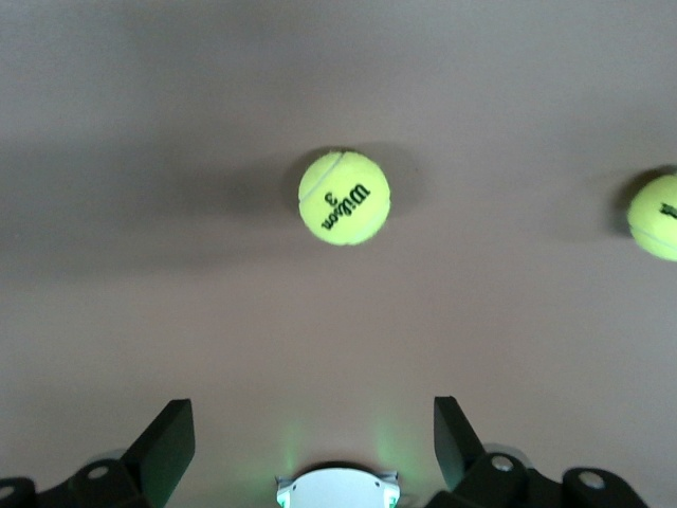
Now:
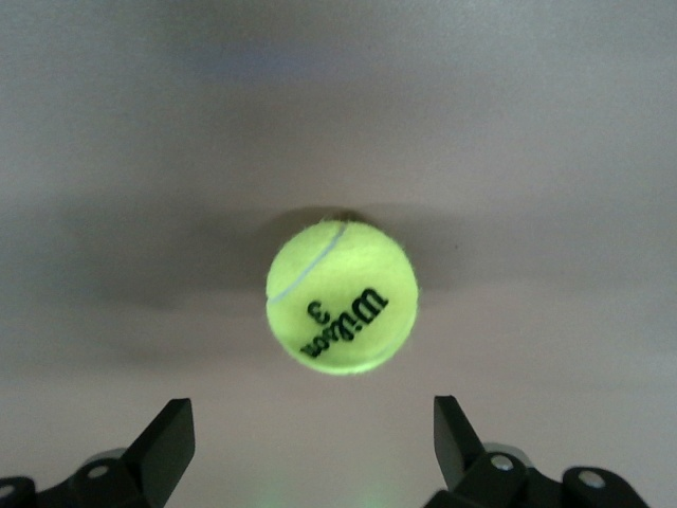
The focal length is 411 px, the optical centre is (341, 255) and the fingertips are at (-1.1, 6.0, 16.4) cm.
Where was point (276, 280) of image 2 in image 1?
[305, 186]
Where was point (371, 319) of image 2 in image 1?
[361, 201]
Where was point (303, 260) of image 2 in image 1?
[320, 172]
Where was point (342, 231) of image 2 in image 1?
[342, 155]
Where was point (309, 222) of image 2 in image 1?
[323, 153]
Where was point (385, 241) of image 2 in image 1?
[368, 161]
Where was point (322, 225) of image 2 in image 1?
[330, 153]
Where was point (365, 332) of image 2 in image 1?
[358, 210]
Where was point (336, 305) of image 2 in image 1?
[340, 194]
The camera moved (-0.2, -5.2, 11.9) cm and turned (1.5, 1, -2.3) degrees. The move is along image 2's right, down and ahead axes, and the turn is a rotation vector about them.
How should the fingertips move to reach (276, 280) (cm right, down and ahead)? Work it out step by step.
Match in image 1: (305, 186)
Lens distortion: small
Corrected for the turn = (305, 186) rotated by (-1.5, -1, 2.3) degrees = (301, 195)
Disparity in y = 195 − 280 = -85 px
Pixels from centre = 195 − 255 = -60 px
Depth = (focal length × move down − pixels from centre × move ahead) / disparity = (411 × (-5.2) − (-60) × 11.9) / (-85) = (-2137.2 − (-714)) / (-85) = -1423.2 / (-85) = 16.7 cm
Right of the camera = (x − centre x) × depth / focal length = (276 − 341) × 16.7 / 411 = -2.6 cm
Down from the camera = (y − centre y) × depth / focal length = (280 − 255) × 16.7 / 411 = 1.0 cm
Offset = (right, down, depth) − fingertips = (-2.6, 1.0, 16.7) − (-1.1, 6.0, 16.4) = (-1.5, -5.0, 0.3) cm
Between the fingers? no
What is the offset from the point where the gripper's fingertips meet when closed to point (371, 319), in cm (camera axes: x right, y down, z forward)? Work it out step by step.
Match in image 1: (361, 201)
Lens distortion: small
Corrected for the turn = (361, 201) rotated by (-1.5, -1, 2.3) degrees = (356, 213)
Disparity in y = 213 − 319 = -106 px
Pixels from centre = 213 − 255 = -42 px
Depth = (focal length × move down − pixels from centre × move ahead) / disparity = (411 × (-5.2) − (-42) × 11.9) / (-106) = (-2137.2 − (-499.8)) / (-106) = -1637.4 / (-106) = 15.4 cm
Right of the camera = (x − centre x) × depth / focal length = (371 − 341) × 15.4 / 411 = 1.1 cm
Down from the camera = (y − centre y) × depth / focal length = (319 − 255) × 15.4 / 411 = 2.4 cm
Offset = (right, down, depth) − fingertips = (1.1, 2.4, 15.4) − (-1.1, 6.0, 16.4) = (2.2, -3.6, -1.0) cm
Between the fingers? no
